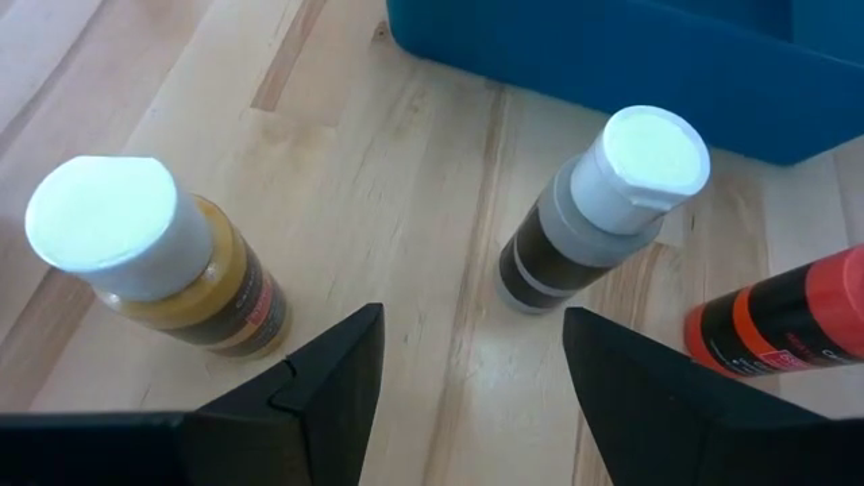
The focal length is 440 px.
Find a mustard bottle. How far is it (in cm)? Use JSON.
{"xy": [149, 263], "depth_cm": 8.5}
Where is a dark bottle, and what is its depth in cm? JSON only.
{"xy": [593, 215], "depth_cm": 11.3}
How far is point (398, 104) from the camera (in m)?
0.222
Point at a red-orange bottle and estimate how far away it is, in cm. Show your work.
Location: (775, 331)
Endpoints: (771, 277), (784, 372)
Size in pixels = √((784 - 771)² + (372 - 277)²) = 96 px
Real size ≈ 3.4 cm
Distance from the camera = focal length · real size / size in pixels = 440 · 3.4 / 96 = 15.6 cm
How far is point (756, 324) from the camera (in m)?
0.154
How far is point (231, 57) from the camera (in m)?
0.222
